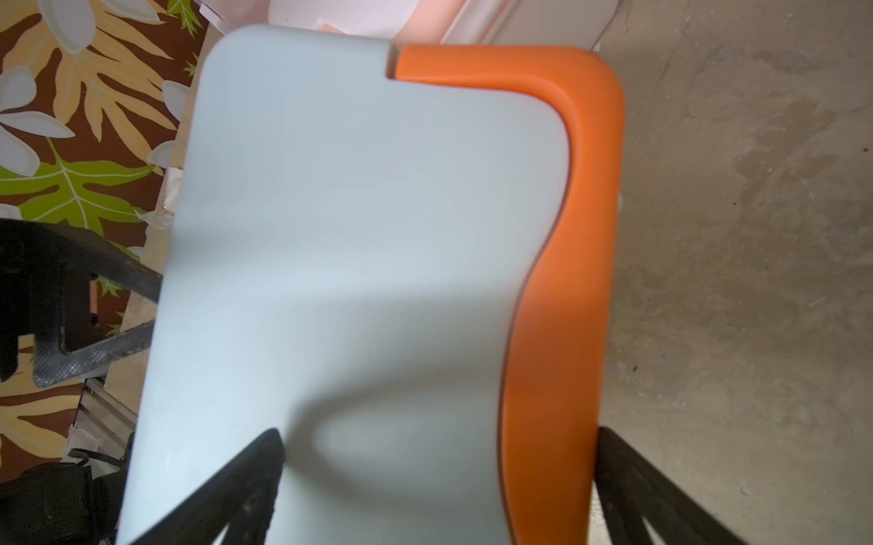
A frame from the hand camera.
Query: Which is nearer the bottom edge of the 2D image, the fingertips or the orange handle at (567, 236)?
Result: The fingertips
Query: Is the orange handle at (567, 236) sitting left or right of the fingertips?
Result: Right
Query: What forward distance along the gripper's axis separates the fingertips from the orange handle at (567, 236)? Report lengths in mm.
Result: 19 millimeters
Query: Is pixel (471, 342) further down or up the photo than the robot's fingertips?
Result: Up
